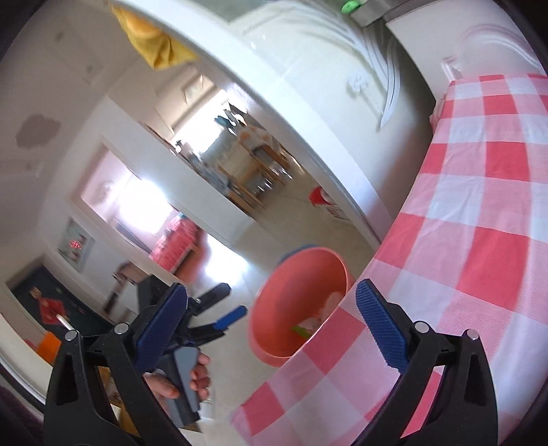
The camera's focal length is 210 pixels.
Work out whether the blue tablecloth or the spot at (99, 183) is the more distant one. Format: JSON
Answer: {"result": null}
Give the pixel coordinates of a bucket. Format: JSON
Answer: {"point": [295, 309]}
